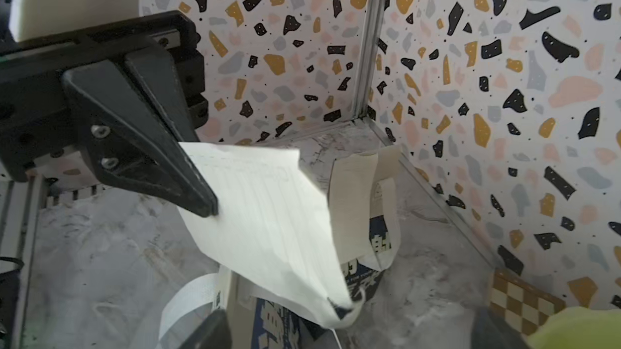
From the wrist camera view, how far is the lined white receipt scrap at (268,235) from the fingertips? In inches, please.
1.9in
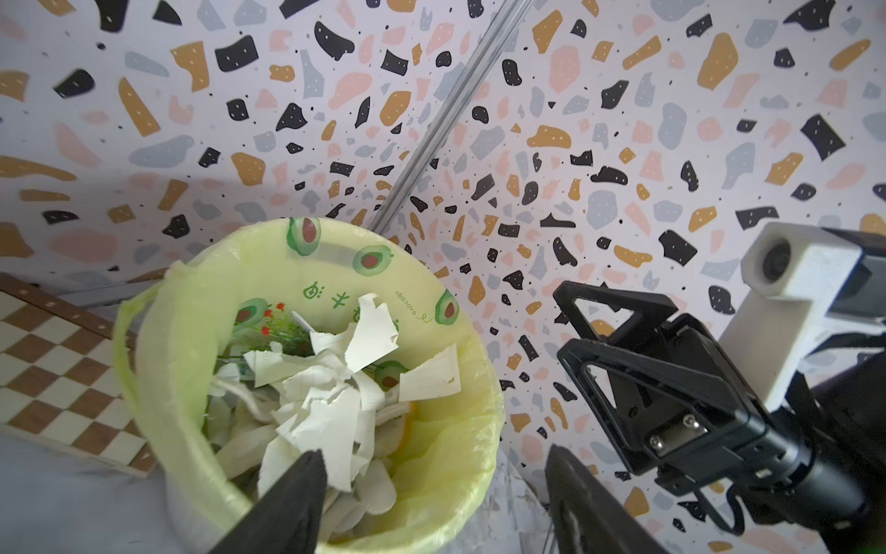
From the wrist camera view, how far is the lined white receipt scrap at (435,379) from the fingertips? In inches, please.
9.4in
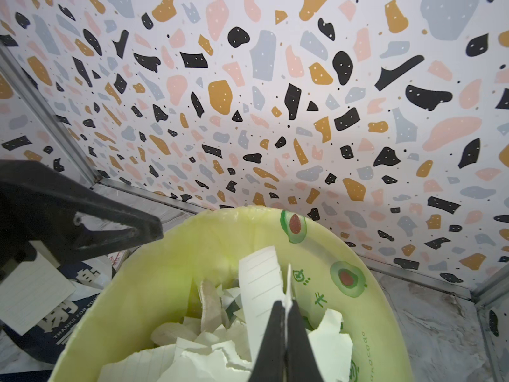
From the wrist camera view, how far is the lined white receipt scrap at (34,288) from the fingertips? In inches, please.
16.7in
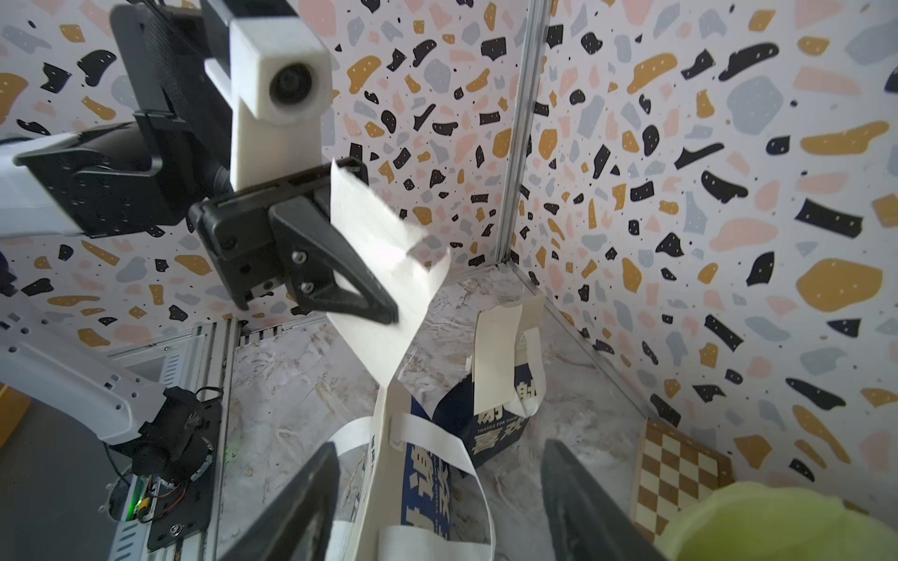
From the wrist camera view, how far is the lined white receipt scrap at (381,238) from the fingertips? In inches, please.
3.6in
